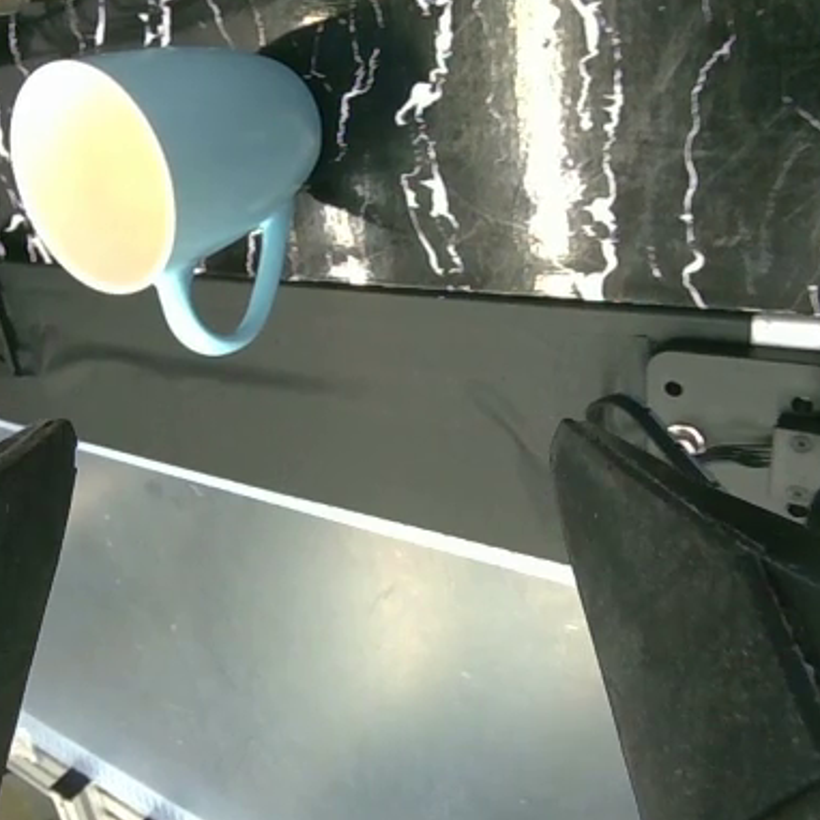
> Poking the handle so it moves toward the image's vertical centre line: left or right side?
left
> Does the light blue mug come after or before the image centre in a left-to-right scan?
before
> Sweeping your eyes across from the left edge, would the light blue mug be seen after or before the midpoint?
before
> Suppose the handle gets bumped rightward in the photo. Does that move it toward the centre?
yes
